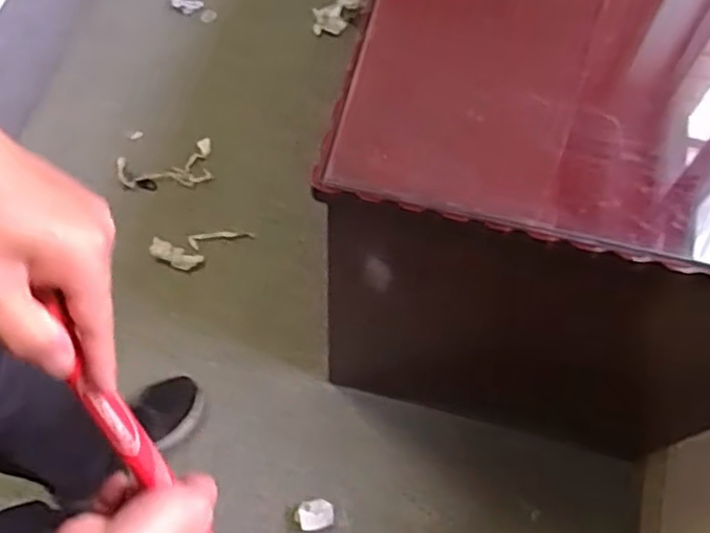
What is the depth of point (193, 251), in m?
1.469
